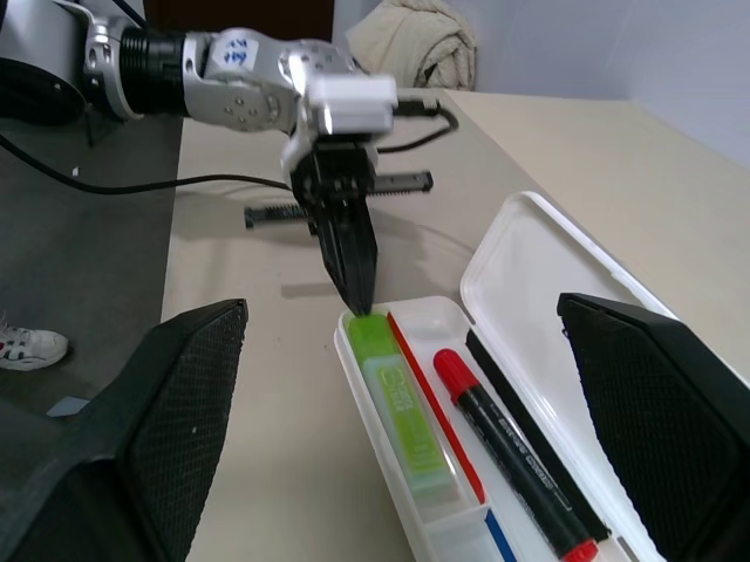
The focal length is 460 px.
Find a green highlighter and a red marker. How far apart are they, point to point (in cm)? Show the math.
Green highlighter: pixel (387, 371), depth ≈ 28.0 cm
Red marker: pixel (527, 477), depth ≈ 23.6 cm
Gap across the image ≈ 8.4 cm
Depth gap = 28.0 - 23.6 = 4.4 cm
Total distance = √(gap across the image² + depth gap²) = √(8.4² + 4.4²) = 9.5 cm
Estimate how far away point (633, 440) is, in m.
0.075
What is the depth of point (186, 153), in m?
0.482
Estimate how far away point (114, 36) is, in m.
0.310
